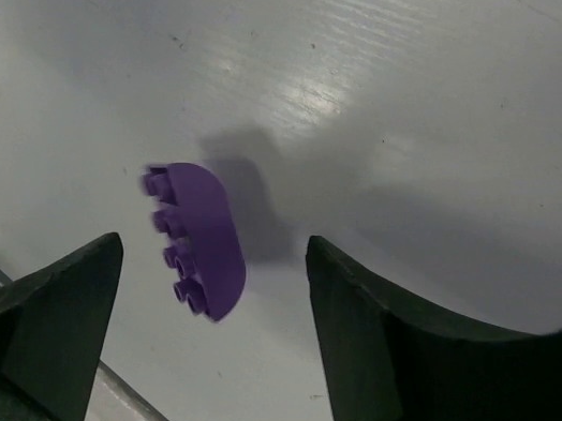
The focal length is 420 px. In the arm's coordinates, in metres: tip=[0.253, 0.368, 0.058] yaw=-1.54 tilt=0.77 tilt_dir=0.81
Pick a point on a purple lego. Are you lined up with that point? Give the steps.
Purple lego: pixel (193, 215)
Spot straight below the gripper: (266, 210)
Gap right in the picture: about -0.016 m
Gap up in the picture: about 0.004 m
Picture right, in the arm's axes = (cos(yaw), sin(yaw)) = (cos(-1.54), sin(-1.54)) = (0.031, -1.000)
Picture up, in the arm's axes = (-sin(yaw), cos(yaw)) = (1.000, 0.031)
Move = gap right * picture right + gap up * picture up = -0.016 * (0.031, -1.000) + 0.004 * (1.000, 0.031) = (0.004, 0.016) m
Goal = tip + move = (0.253, 0.368) + (0.004, 0.016) = (0.257, 0.384) m
Length of the move = sqrt(0.004^2 + 0.016^2) = 0.016 m
Lined up (within 0.02 m)? 0.016 < 0.02, so yes
